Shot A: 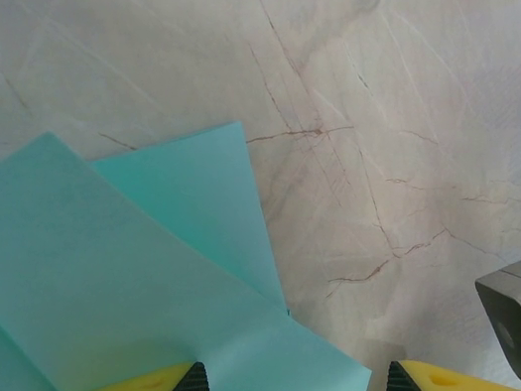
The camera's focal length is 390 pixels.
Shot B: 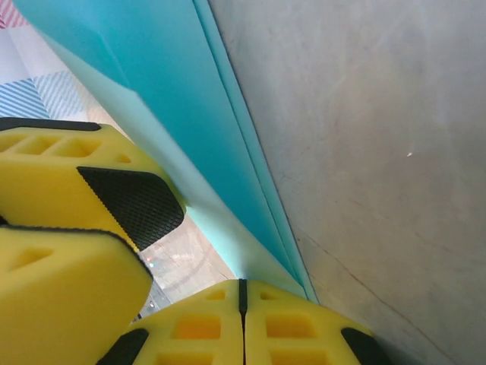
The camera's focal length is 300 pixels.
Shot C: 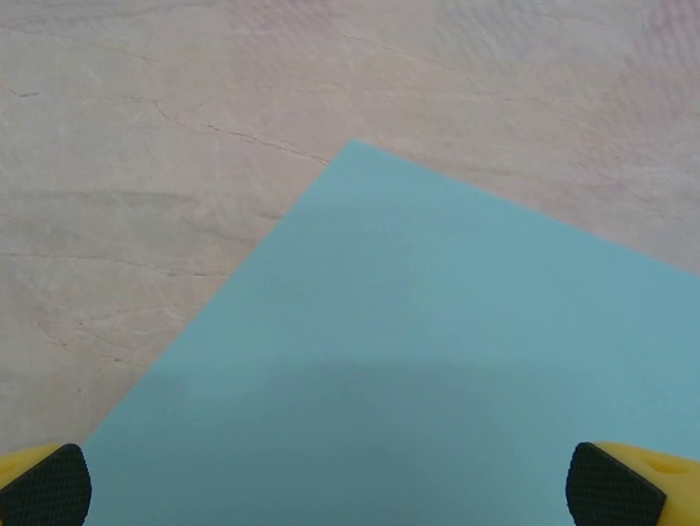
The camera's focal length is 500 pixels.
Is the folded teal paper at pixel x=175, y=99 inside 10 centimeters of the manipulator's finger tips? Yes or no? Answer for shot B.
yes
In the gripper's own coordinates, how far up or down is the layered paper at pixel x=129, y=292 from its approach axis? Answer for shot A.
2.7 centimeters up
